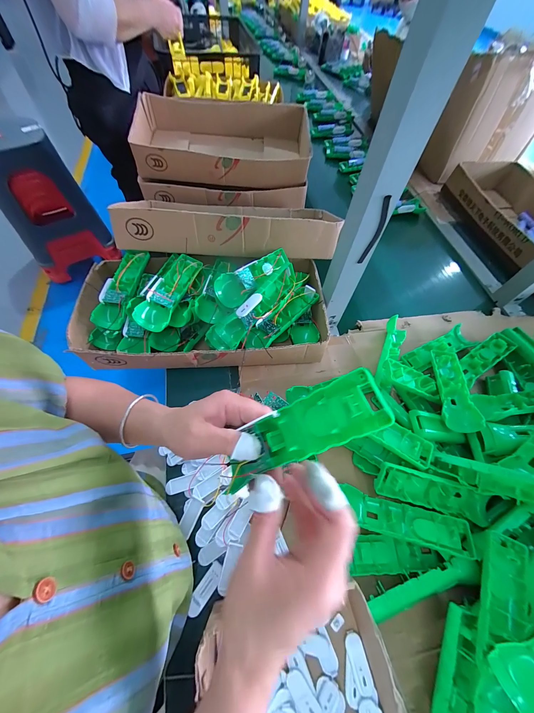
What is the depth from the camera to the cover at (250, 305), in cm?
39.2
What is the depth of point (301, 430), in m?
0.193
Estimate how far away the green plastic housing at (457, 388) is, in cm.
42.2
